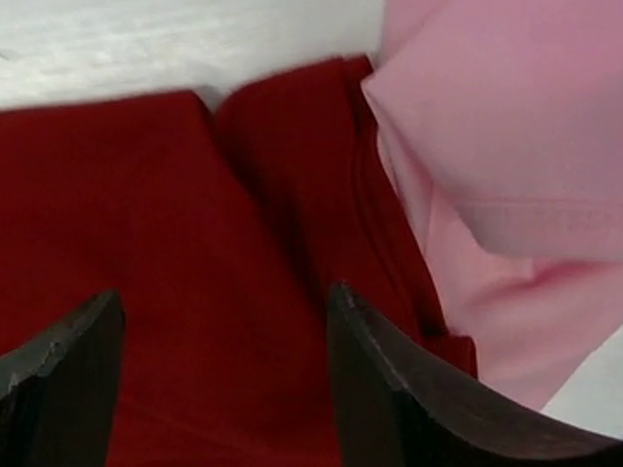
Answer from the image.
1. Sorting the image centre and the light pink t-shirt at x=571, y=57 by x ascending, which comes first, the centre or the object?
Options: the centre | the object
the centre
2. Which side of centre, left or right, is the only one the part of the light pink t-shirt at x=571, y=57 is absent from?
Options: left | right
left
